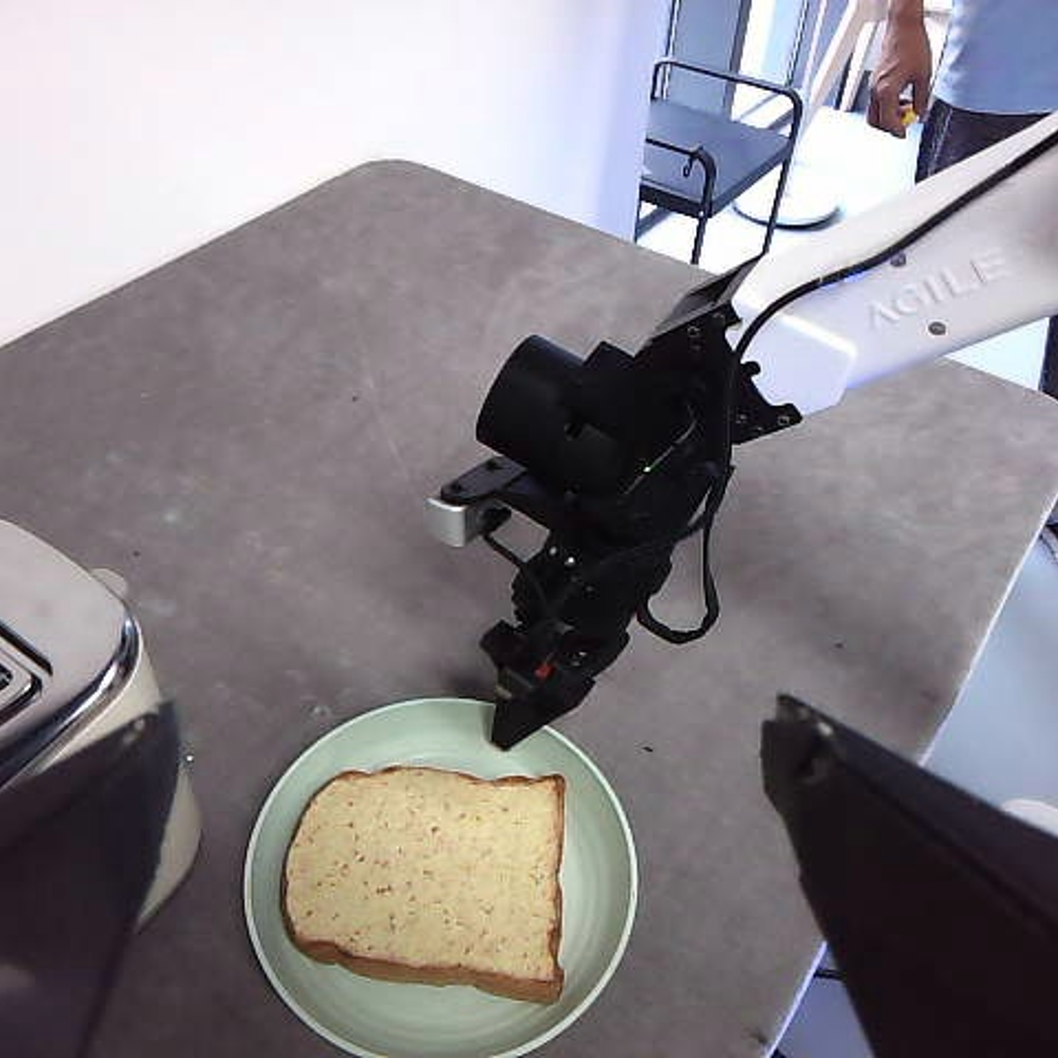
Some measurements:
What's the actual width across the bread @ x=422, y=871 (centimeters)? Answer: approximately 14 centimeters
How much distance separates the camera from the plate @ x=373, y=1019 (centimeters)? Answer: approximately 48 centimeters
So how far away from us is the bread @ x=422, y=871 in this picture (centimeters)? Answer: approximately 52 centimeters
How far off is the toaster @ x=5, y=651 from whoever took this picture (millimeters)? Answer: approximately 416 millimeters
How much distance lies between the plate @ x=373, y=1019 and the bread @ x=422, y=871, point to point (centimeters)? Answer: approximately 7 centimeters
